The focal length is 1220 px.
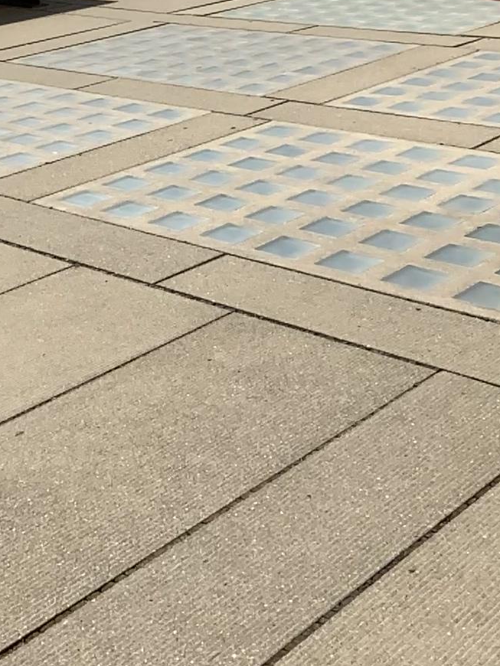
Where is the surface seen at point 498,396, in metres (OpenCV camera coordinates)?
(0.66, 0.17, 3.38)

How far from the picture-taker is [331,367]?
11.8 feet

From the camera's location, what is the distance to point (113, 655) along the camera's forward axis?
7.78ft

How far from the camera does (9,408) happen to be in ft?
11.0

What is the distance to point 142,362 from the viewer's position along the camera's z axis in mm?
3633

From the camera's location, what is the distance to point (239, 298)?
415 cm

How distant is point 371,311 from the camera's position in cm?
400

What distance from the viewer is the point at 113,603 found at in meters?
2.52

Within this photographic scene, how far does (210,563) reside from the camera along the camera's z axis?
2652mm

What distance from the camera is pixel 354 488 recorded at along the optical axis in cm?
294
